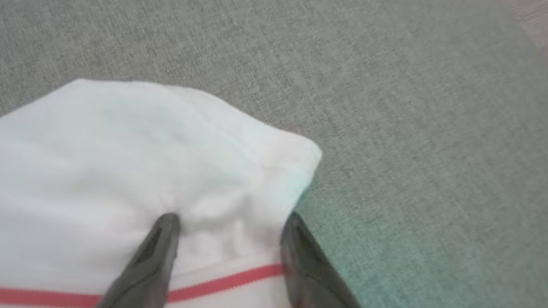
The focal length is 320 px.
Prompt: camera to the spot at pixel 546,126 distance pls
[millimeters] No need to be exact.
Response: 158 mm

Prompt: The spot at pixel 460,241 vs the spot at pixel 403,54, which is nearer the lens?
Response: The spot at pixel 460,241

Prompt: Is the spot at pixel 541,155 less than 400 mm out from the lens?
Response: Yes

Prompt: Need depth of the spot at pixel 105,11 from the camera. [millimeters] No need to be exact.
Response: 136 mm

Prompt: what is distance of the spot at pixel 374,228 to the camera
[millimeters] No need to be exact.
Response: 122 mm

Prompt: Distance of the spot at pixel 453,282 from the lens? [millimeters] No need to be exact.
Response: 120 mm

